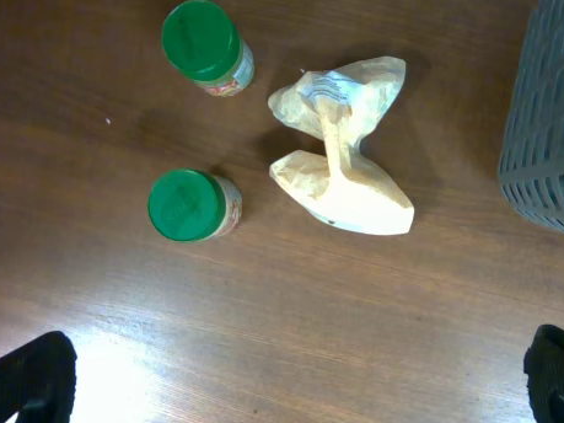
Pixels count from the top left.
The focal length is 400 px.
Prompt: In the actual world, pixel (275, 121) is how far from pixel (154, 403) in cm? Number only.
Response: 34.3

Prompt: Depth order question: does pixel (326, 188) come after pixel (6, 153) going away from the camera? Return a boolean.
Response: false

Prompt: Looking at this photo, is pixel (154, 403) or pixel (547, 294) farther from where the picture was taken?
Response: pixel (154, 403)

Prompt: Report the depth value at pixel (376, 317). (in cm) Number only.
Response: 41.4

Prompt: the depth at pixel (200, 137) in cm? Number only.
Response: 45.2

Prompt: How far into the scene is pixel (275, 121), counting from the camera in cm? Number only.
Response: 43.5

